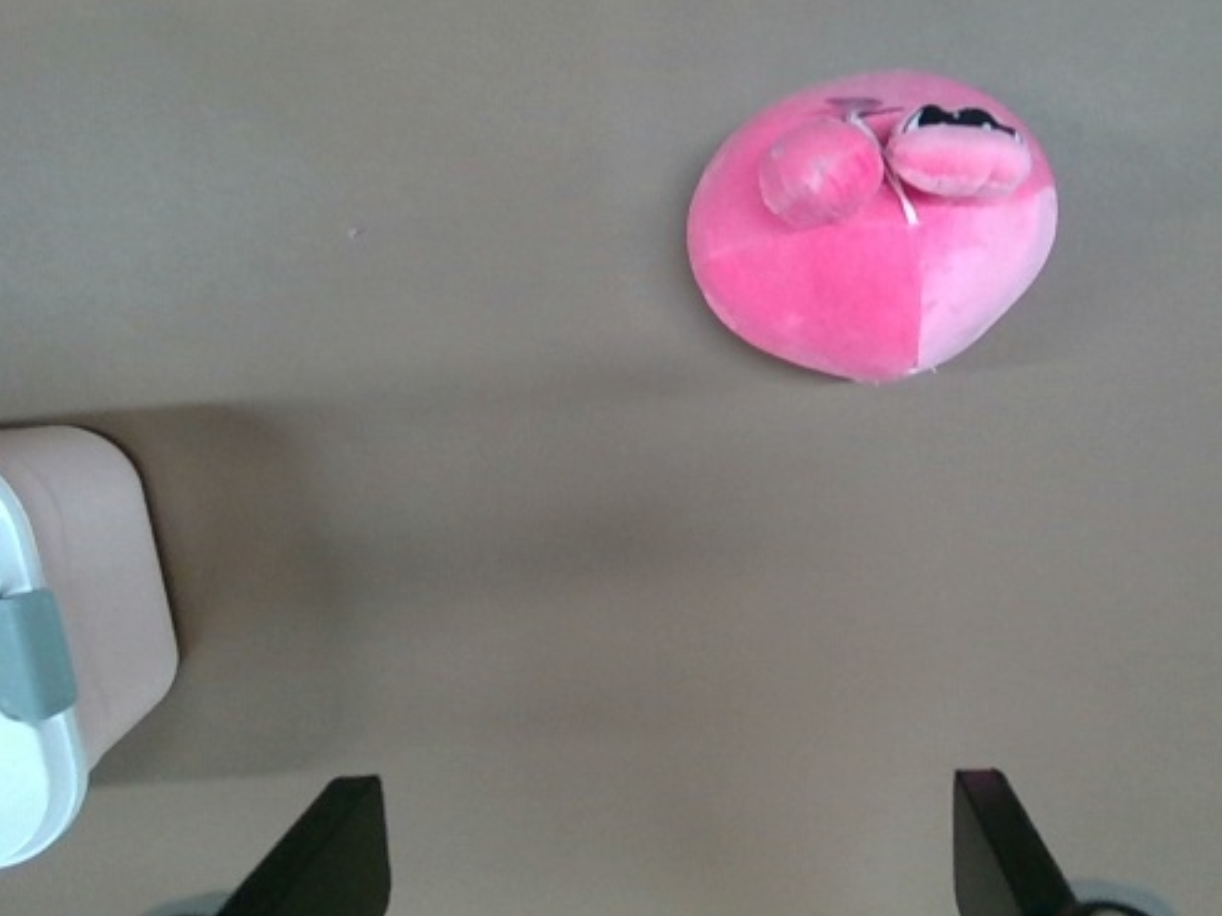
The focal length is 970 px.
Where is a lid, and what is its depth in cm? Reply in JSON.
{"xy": [8, 750], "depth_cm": 48.5}
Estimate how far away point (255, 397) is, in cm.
59.9
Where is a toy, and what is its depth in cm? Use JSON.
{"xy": [869, 222], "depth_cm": 41.9}
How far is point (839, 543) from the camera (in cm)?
60.5
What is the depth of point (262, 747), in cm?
65.1
